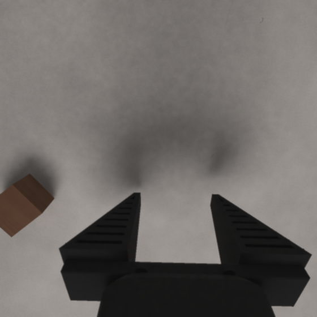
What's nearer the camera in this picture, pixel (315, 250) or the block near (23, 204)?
the block near (23, 204)

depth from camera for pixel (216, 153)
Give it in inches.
6.1 inches

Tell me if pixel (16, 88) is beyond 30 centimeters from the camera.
no

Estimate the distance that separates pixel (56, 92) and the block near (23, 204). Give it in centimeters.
6.8 centimeters

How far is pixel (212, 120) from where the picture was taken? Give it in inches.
5.9 inches

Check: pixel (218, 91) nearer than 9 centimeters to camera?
no

